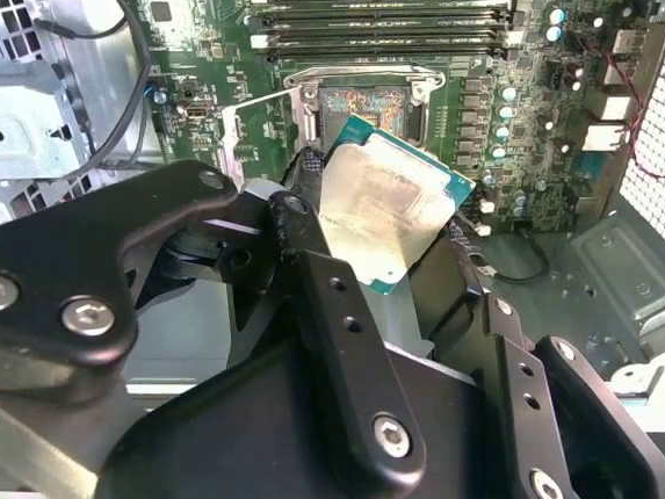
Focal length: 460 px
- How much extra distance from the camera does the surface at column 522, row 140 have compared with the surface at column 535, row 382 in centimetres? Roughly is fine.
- 22 centimeters
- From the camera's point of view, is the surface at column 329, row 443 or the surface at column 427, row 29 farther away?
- the surface at column 427, row 29
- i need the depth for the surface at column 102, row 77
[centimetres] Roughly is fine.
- 31 centimeters
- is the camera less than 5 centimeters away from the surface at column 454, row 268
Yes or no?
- no
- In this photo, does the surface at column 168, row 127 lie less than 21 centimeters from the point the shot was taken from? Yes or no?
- no
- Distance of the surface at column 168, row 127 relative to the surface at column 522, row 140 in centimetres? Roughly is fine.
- 24 centimeters
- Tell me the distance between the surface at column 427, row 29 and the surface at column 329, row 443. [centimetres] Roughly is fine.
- 27 centimeters
